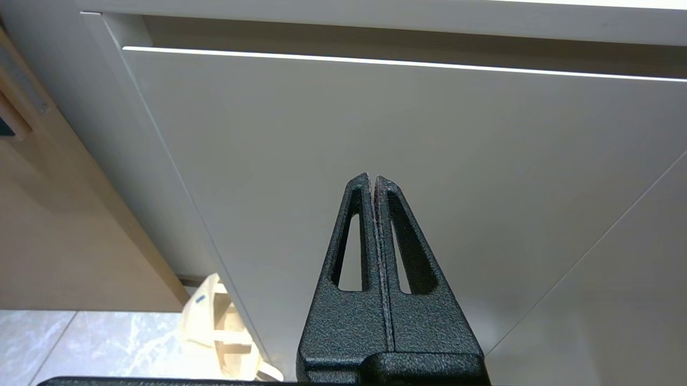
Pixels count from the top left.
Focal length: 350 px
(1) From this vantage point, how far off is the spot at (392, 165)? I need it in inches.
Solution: Roughly 8.8 inches from the viewpoint.
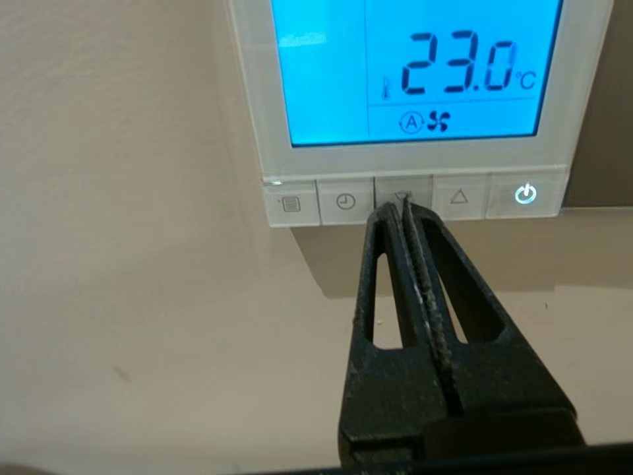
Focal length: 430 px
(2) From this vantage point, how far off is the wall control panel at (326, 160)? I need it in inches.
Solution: Roughly 4.5 inches from the viewpoint.
